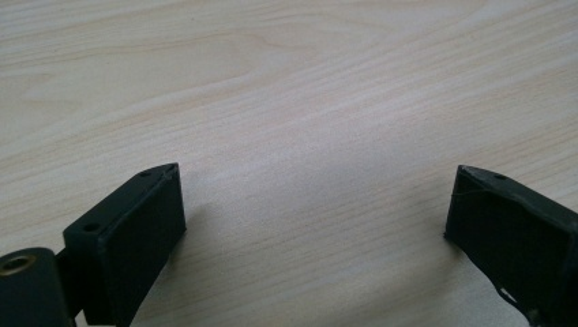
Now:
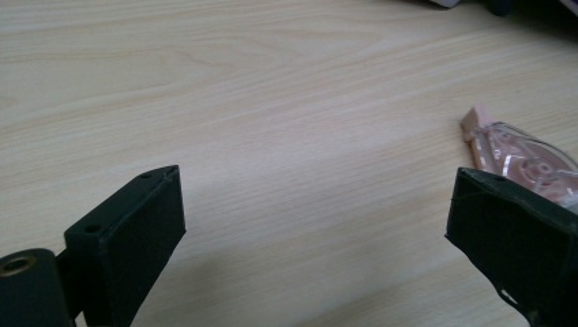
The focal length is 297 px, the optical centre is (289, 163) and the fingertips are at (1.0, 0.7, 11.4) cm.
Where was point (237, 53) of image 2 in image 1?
[318, 33]
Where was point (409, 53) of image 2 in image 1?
[526, 19]
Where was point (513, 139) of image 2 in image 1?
out of view
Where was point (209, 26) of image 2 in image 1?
[278, 3]
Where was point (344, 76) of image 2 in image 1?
[451, 53]
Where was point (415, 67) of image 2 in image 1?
[536, 35]
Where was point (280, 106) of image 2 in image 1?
[381, 94]
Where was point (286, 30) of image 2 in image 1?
[370, 1]
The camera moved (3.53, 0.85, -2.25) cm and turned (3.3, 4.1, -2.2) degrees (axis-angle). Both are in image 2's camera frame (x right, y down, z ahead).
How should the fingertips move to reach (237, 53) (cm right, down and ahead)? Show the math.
In image 1: (318, 33)
Lens distortion: small
With the camera's turn undone = (318, 33) rotated by (-3.3, -4.1, 2.2) degrees = (301, 54)
Parallax in x = 301 - 237 = 64 px
Pixels from centre = 301 - 289 = 12 px
Depth = (focal length * move right - pixels from centre * move ahead) / parallax = (297 * 3.53 - 12 * (-2.25)) / 64 = (1048.41 - (-27)) / 64 = 1075.41 / 64 = 16.8 cm
Right of the camera = (x - centre x) * depth / focal length = (237 - 289) * 16.8 / 297 = -2.9 cm
Down from the camera = (y - centre y) * depth / focal length = (53 - 163) * 16.8 / 297 = -6.2 cm
From the fingertips = (right, down, depth) - fingertips = (-2.9, -6.2, 16.8) - (1.0, 0.7, 11.4) = (-3.9, -6.9, 5.4) cm
If I closed now, would that point be between the fingertips? no
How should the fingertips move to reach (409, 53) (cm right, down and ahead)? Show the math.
In image 1: (526, 19)
Lens distortion: small
With the camera's turn undone = (526, 19) rotated by (-3.3, -4.1, 2.2) degrees = (493, 54)
Parallax in x = 493 - 409 = 84 px
Pixels from centre = 493 - 289 = 204 px
Depth = (focal length * move right - pixels from centre * move ahead) / parallax = (297 * 3.53 - 204 * (-2.25)) / 84 = (1048.41 - (-459)) / 84 = 1507.41 / 84 = 17.9 cm
Right of the camera = (x - centre x) * depth / focal length = (409 - 289) * 17.9 / 297 = 7.2 cm
Down from the camera = (y - centre y) * depth / focal length = (53 - 163) * 17.9 / 297 = -6.6 cm
From the fingertips = (right, down, depth) - fingertips = (7.2, -6.6, 17.9) - (1.0, 0.7, 11.4) = (6.2, -7.3, 6.5) cm
If I closed now, would that point be between the fingertips? no
